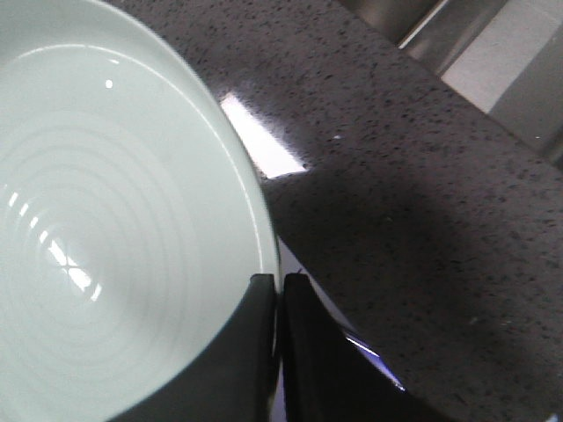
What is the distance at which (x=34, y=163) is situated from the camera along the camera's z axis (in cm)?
15.4

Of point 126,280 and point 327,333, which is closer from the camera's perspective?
point 327,333

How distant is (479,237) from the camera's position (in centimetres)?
19.4

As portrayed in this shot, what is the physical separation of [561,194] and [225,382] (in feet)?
0.57

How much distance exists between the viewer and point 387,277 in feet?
0.68

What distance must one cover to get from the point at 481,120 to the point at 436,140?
0.069ft

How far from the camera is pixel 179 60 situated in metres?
0.12

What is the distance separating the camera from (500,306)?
7.28 inches

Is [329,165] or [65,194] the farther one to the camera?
[329,165]

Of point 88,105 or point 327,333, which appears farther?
point 88,105

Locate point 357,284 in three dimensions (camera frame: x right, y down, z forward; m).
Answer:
(0.037, 0.043, 0.212)

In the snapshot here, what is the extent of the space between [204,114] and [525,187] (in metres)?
0.14

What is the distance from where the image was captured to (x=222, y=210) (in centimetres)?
13.3

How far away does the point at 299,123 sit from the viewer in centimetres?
24.4

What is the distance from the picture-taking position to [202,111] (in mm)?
133

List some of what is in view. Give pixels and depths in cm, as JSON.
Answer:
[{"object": "plate", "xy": [106, 220], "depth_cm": 14.7}]

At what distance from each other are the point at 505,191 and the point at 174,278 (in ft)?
0.48

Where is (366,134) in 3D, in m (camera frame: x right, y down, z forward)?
(0.044, -0.032, 0.226)
